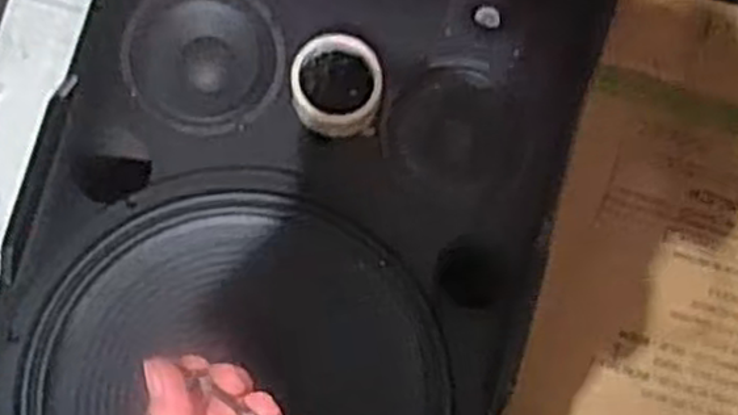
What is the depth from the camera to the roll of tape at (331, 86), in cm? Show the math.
Edges: (336, 33), (336, 139)
Real size across the view ≈ 10.7 cm
Apparent size = 139 − 33 = 106 px
Focal length ≈ 920 px
Depth = focal length × real size / apparent size = 920 × 10.7 / 106 = 92.9 cm
